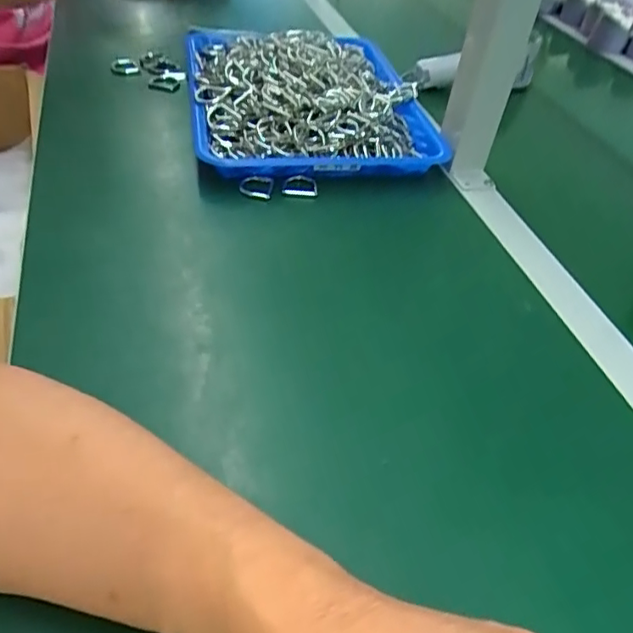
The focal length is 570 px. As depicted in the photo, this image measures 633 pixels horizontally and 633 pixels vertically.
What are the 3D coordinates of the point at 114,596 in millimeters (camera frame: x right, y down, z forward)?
(-80, 111, 225)

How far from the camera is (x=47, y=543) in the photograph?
0.746 ft

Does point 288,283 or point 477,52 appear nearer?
point 288,283

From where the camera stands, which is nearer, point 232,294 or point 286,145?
point 232,294

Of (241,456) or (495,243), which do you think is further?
(495,243)

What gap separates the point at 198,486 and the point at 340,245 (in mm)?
280

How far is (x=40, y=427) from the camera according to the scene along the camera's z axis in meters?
0.249

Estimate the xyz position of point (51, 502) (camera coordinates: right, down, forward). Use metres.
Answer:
(-0.104, 0.073, 0.223)

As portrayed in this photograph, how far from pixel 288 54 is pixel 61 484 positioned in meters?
0.508

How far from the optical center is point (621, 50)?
0.903 metres

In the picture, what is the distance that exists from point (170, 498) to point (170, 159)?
0.405 metres

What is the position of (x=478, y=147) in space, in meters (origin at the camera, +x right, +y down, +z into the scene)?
(0.159, -0.167, 0.558)

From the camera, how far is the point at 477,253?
1.585ft

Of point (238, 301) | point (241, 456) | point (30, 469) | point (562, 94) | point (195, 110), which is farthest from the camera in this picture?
point (562, 94)

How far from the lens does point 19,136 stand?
0.742 m

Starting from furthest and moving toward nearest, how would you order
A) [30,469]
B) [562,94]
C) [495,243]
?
[562,94]
[495,243]
[30,469]

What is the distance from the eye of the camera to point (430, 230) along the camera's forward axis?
500 millimetres

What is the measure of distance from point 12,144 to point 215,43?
311 mm

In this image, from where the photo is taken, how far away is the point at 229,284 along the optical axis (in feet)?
1.408

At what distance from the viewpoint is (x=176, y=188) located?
522 mm

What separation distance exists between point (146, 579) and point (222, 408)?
0.146 metres

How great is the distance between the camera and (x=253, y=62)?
61.4cm
